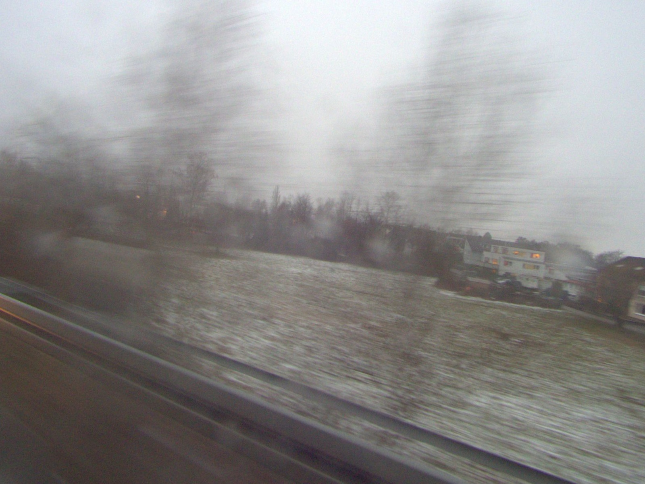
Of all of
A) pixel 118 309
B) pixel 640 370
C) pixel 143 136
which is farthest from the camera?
pixel 640 370

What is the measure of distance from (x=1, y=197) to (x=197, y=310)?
25.0 ft

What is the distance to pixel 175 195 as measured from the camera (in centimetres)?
761

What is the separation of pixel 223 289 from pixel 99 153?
659cm

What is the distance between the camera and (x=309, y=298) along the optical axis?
1042cm

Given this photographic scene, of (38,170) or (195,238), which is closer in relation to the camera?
(195,238)

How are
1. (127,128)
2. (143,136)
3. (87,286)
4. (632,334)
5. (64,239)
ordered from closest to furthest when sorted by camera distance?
1. (87,286)
2. (127,128)
3. (143,136)
4. (64,239)
5. (632,334)

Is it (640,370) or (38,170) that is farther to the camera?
(640,370)

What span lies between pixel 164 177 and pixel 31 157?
626 cm

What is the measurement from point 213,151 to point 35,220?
842cm

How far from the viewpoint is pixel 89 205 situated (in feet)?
41.2

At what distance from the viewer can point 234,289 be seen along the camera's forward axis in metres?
8.01

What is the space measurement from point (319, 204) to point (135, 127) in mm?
4255

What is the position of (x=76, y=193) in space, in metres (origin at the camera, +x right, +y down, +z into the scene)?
(-7.49, -1.41, 12.35)

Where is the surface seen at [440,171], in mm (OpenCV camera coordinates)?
(2474, -1424, 8317)

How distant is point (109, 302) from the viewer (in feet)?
39.4

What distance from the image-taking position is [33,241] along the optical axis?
11493 millimetres

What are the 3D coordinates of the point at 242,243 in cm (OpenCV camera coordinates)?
(-189, 3, 956)

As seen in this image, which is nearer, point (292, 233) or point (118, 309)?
point (292, 233)

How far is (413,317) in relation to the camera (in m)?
9.28

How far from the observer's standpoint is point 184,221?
747 cm

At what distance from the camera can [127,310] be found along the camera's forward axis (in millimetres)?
12099

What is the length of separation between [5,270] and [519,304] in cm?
1498
